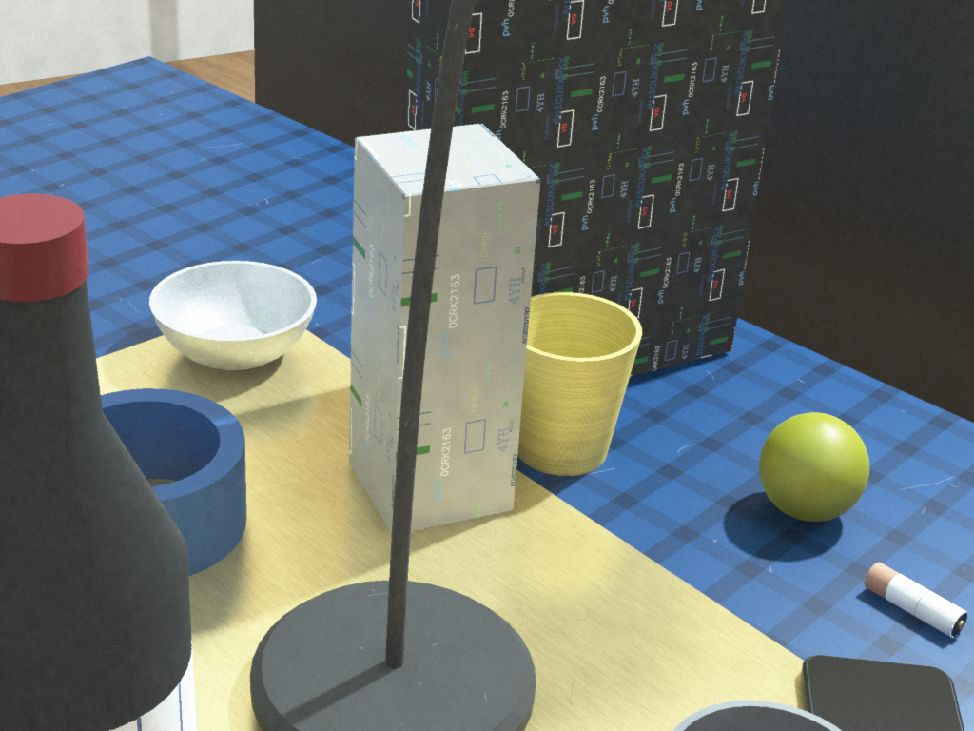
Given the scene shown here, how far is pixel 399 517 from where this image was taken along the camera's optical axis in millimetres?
659

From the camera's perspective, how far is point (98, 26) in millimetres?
3630

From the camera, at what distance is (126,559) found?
1.510ft

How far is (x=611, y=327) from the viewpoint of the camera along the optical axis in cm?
87.7

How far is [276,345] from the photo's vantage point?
2.996ft

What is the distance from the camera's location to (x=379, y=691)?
2.255ft

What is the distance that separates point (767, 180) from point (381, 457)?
0.45 meters

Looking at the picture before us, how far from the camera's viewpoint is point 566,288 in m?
0.90

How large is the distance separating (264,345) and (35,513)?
18.25 inches

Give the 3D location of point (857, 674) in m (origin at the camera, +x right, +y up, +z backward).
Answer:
(0.168, -0.140, -0.730)

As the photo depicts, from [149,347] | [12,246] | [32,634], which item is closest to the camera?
[12,246]

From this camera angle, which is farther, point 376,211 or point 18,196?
point 376,211

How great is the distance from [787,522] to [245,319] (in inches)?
13.76

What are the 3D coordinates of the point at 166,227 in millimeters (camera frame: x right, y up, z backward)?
(-218, 94, -1096)

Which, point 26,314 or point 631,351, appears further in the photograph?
point 631,351

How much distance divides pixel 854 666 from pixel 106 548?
1.316 feet

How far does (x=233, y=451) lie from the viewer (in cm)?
78.2
